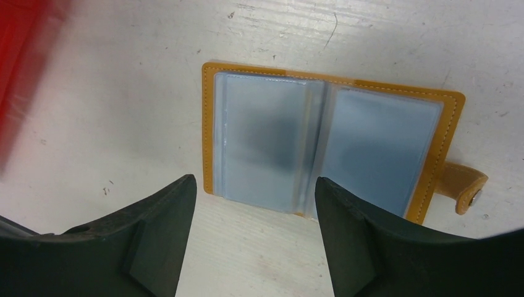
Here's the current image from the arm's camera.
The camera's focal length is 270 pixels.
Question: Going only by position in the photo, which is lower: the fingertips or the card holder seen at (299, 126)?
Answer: the fingertips

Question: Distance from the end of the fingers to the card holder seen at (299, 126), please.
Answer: 0.05 m

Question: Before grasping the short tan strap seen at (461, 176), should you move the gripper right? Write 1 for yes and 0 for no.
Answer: 1

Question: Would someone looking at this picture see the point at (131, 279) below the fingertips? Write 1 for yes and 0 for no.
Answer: 1

